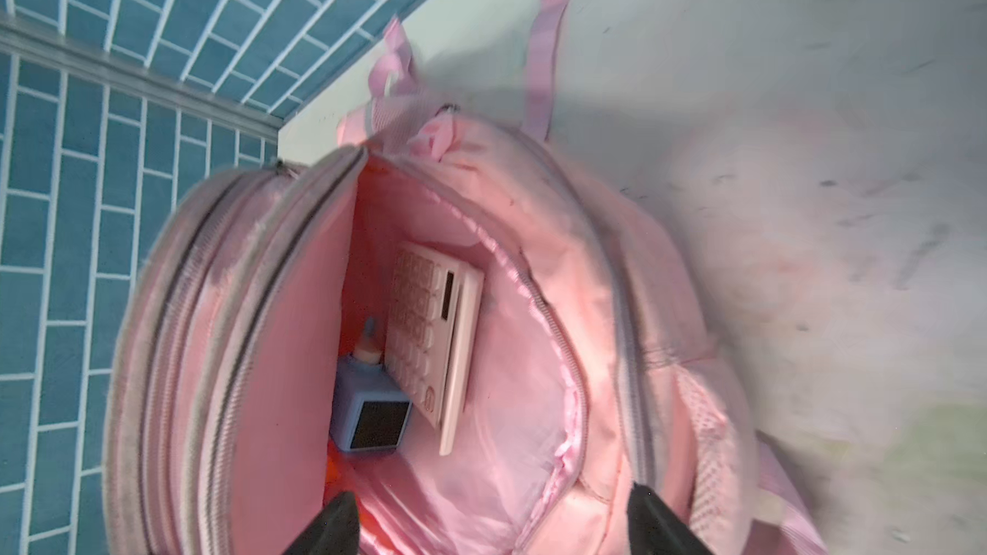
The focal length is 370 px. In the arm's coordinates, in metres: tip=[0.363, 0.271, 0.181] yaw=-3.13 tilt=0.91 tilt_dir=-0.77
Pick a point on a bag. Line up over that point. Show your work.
Bag: pixel (608, 293)
Going straight down, the gripper lands at: (608, 448)
Offset right in the image ≈ 0.009 m
Offset up in the image ≈ 0.057 m
Image right, in the arm's axes = (cos(yaw), sin(yaw)) = (cos(-3.13), sin(-3.13)) = (-1.000, -0.012)
Image up, in the arm's axes = (-sin(yaw), cos(yaw)) = (0.012, -1.000)
Move = offset right × image right + offset up × image up = 0.009 × (-1.000, -0.012) + 0.057 × (0.012, -1.000) = (-0.008, -0.057) m
Target = tip + move = (0.363, 0.271) + (-0.008, -0.057) = (0.355, 0.214) m
Length of the move = √((-0.008)² + (-0.057)²) = 0.058 m
Already lined up (within 0.02 m)? 0.058 ≥ 0.02, so no
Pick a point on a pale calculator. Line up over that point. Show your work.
Pale calculator: pixel (436, 344)
Going straight down, the gripper lands at: (608, 448)
Offset right in the image ≈ -0.085 m
Offset up in the image ≈ 0.039 m
Image right, in the arm's axes = (cos(yaw), sin(yaw)) = (cos(-3.13), sin(-3.13)) = (-1.000, -0.012)
Image up, in the arm's axes = (-sin(yaw), cos(yaw)) = (0.012, -1.000)
Move = offset right × image right + offset up × image up = -0.085 × (-1.000, -0.012) + 0.039 × (0.012, -1.000) = (0.085, -0.038) m
Target = tip + move = (0.363, 0.271) + (0.085, -0.038) = (0.448, 0.233) m
Length of the move = √(0.085² + (-0.038)²) = 0.093 m
Already lined up (within 0.02 m)? 0.093 ≥ 0.02, so no
